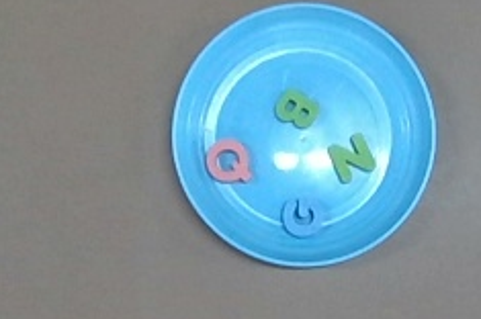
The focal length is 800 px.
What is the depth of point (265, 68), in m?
0.612
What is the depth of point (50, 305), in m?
0.620
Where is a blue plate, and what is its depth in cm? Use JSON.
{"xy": [301, 119], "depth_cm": 61.3}
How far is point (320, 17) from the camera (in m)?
0.600
